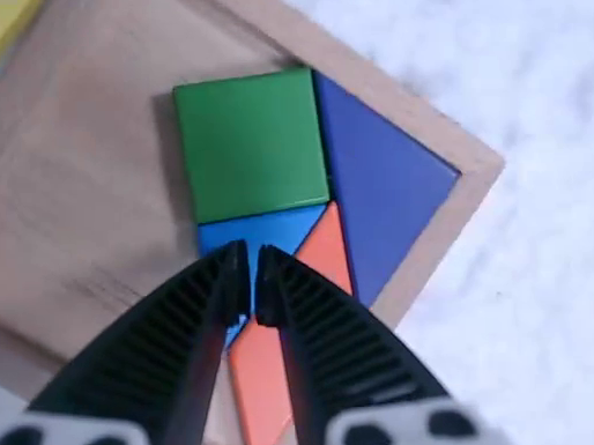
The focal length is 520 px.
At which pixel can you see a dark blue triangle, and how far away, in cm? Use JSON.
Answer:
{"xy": [379, 195], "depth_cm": 13.6}

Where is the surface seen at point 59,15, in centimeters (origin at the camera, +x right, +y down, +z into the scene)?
(-6.1, -5.3, 13.1)

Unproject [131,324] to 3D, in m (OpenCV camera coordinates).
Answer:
(-0.032, 0.020, 0.100)

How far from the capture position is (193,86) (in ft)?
0.427

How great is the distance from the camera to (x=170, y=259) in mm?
139

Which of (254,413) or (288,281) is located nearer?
(288,281)

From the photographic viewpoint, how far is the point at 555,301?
0.500 ft

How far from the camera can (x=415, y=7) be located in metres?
0.143

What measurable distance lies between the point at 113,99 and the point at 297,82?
0.159 ft

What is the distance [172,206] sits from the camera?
0.139 meters

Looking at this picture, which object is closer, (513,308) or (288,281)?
(288,281)

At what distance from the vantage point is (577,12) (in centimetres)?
14.8

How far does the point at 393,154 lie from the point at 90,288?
8.7 centimetres

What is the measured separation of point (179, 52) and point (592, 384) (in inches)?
5.89

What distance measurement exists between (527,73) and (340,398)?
110mm

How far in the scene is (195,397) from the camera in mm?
96

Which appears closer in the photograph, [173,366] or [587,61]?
[173,366]

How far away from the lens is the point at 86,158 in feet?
0.445
